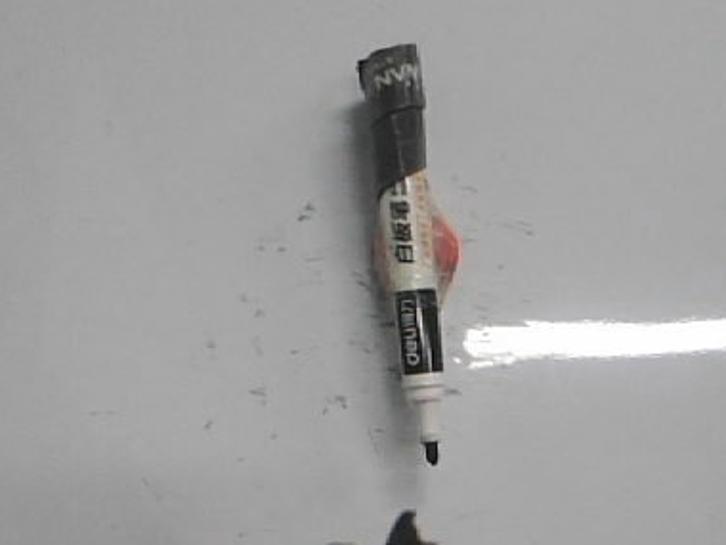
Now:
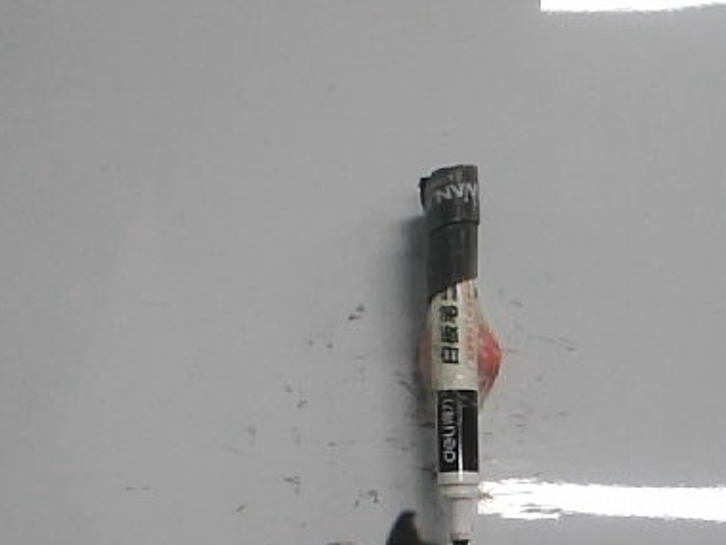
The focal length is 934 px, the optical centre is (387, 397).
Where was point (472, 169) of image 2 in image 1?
[412, 48]
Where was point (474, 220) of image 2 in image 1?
[419, 106]
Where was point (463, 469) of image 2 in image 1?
[427, 371]
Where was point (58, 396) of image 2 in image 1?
[6, 328]
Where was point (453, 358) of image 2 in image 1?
[408, 257]
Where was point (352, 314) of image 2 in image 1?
[301, 214]
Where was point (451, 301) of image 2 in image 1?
[402, 196]
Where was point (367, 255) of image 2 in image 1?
[311, 149]
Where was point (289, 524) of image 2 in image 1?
[259, 437]
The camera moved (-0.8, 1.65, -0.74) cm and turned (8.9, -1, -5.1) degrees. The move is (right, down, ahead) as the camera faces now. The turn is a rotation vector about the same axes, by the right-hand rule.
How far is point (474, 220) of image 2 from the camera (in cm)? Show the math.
Match in image 1: (419, 106)
Lens distortion: small
Without the rotation = (419, 106) rotated by (-8.9, 1, 5.1) degrees = (453, 263)
Disparity in y = 263 - 220 = 43 px
Pixels from centre = 263 - 397 = -134 px
Depth = (focal length × move down - pixels from centre × move ahead) / disparity = (934 × 1.65 - (-134) × (-0.74)) / 43 = (1541.1 - 99.16) / 43 = 1441.94 / 43 = 33.5 cm
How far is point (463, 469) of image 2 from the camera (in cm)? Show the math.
Match in image 1: (427, 371)
Lens distortion: small
Without the rotation = (427, 371) rotated by (-8.9, 1, 5.1) degrees = (439, 521)
Disparity in y = 521 - 469 = 52 px
Pixels from centre = 521 - 397 = 124 px
Depth = (focal length × move down - pixels from centre × move ahead) / disparity = (934 × 1.65 - 124 × (-0.74)) / 52 = (1541.1 - (-91.76)) / 52 = 1632.86 / 52 = 31.4 cm
